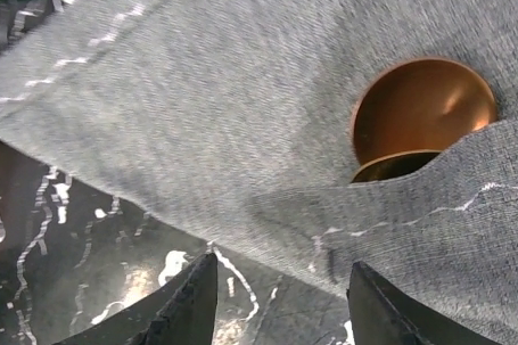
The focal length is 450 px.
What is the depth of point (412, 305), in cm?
10.0
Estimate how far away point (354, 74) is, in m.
0.175
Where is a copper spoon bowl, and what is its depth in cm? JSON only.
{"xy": [427, 103], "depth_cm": 15.3}
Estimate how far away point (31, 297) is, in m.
0.309
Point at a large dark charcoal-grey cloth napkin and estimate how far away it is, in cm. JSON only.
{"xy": [194, 89], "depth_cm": 20.8}
